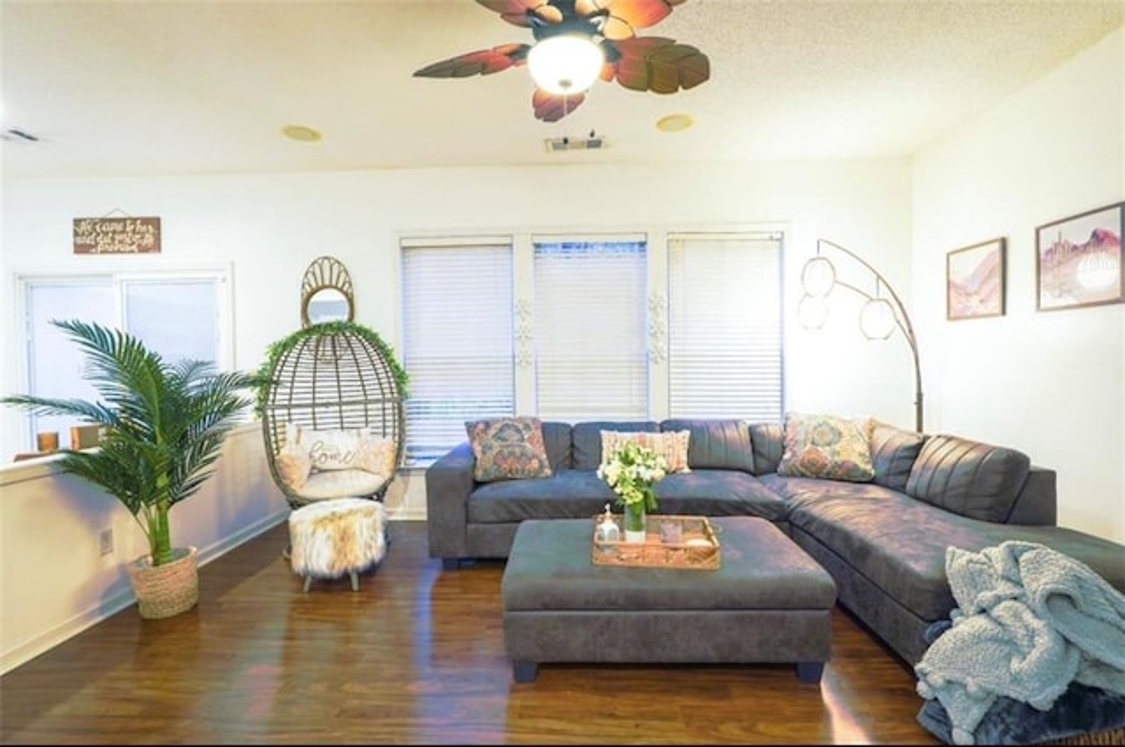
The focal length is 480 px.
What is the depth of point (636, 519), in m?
2.213
